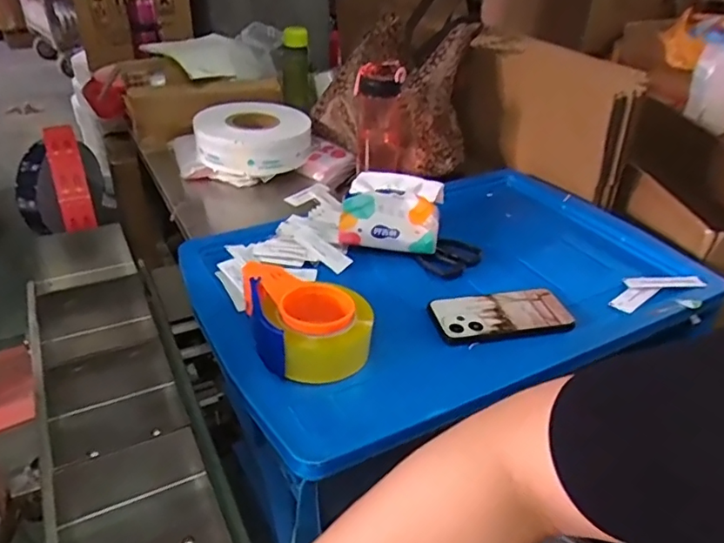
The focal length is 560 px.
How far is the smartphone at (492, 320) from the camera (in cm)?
67.2
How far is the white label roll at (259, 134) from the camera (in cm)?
103.6
